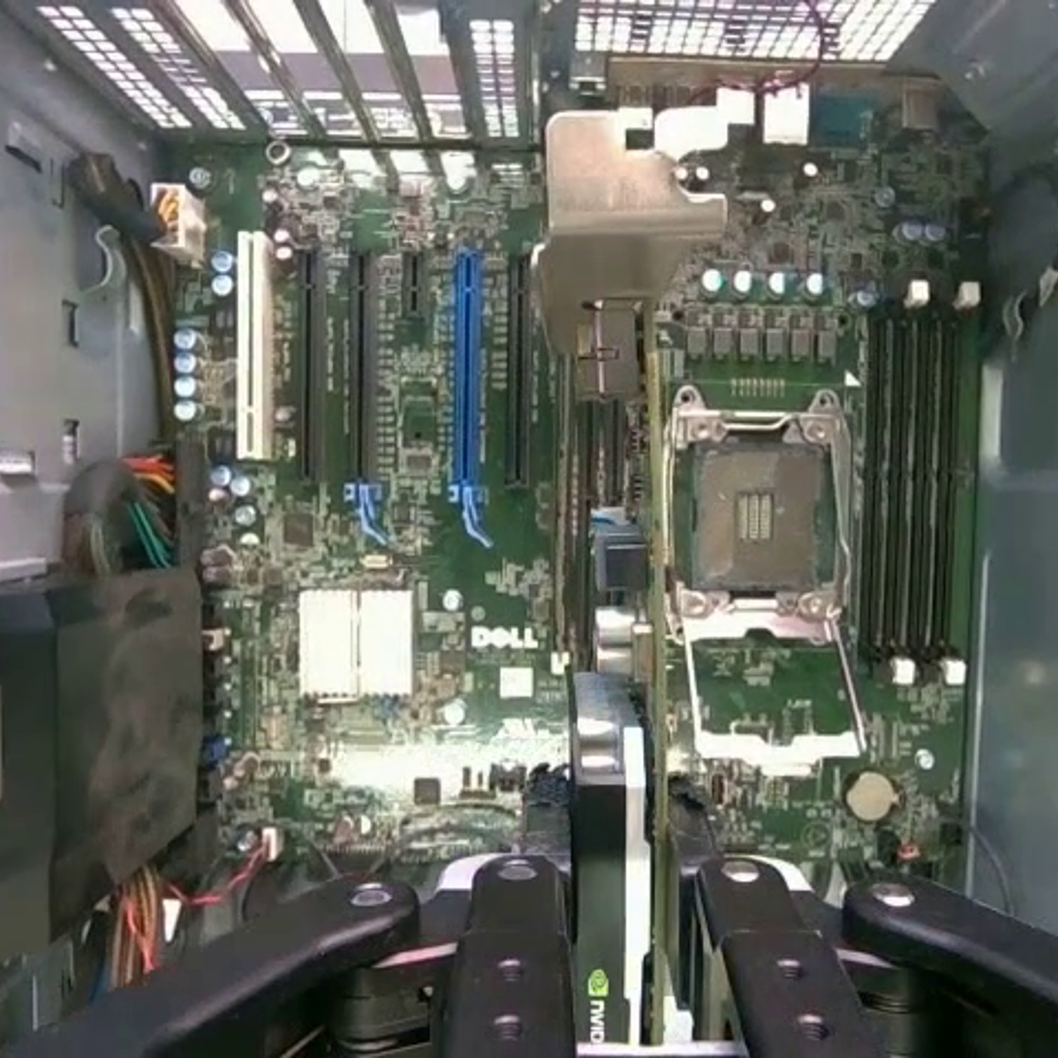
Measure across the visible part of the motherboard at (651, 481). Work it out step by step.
True size ≈ 30.3 cm
Edge pixels: (209, 472), (972, 489)
Size in pixels = √((972 - 209)² + (489 - 472)²) = 763 px
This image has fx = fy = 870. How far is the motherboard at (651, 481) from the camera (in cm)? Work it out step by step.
Depth = focal length · true size / size in pixels = 870 · 30.3 / 763 = 34.5 cm
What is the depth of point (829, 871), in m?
0.363
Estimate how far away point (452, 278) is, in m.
0.341
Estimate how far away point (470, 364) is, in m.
0.337
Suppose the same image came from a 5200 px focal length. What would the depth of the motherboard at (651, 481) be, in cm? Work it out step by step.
Depth = focal length · true size / size in pixels = 5200 · 30.3 / 763 = 206.5 cm
